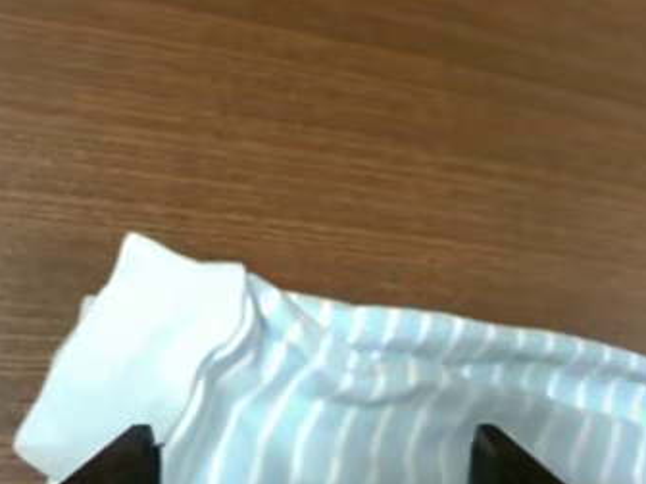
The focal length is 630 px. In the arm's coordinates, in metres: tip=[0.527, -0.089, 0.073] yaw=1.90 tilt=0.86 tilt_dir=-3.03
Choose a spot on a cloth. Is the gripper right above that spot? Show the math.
Cloth: at (312, 398)
Going straight down, the gripper lands at: (243, 465)
Offset right in the picture ≈ 0.019 m
Offset up in the picture ≈ 0.018 m
Picture right, in the arm's axes = (cos(yaw), sin(yaw)) = (cos(1.90), sin(1.90)) = (-0.323, 0.946)
Picture up, in the arm's axes = (-sin(yaw), cos(yaw)) = (-0.946, -0.323)
Move = offset right · picture right + offset up · picture up = 0.019 · (-0.323, 0.946) + 0.018 · (-0.946, -0.323) = (-0.023, 0.012) m
Goal = tip + move = (0.527, -0.089) + (-0.023, 0.012) = (0.504, -0.077) m
Length of the move = √((-0.023)² + 0.012²) = 0.026 m
Lined up (within 0.02 m)? 0.026 ≥ 0.02, so no
